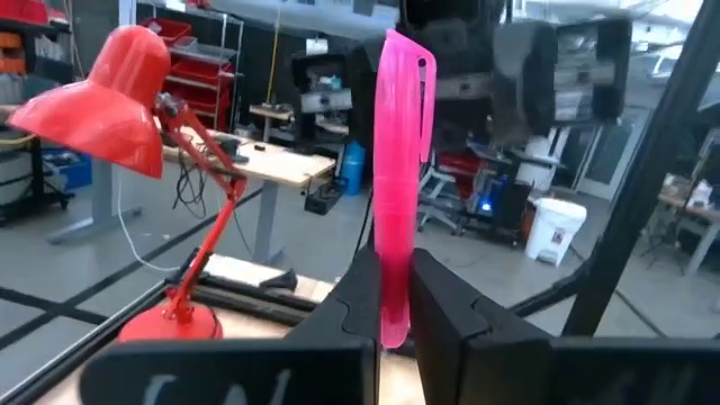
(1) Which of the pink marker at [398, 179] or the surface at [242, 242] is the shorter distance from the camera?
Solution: pink marker at [398, 179]
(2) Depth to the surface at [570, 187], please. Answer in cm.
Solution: 435
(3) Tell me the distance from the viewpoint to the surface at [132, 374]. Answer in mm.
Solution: 35
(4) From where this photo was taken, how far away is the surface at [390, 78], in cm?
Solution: 9
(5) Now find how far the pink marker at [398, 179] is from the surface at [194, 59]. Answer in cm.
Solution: 507
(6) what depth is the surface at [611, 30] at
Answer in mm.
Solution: 184
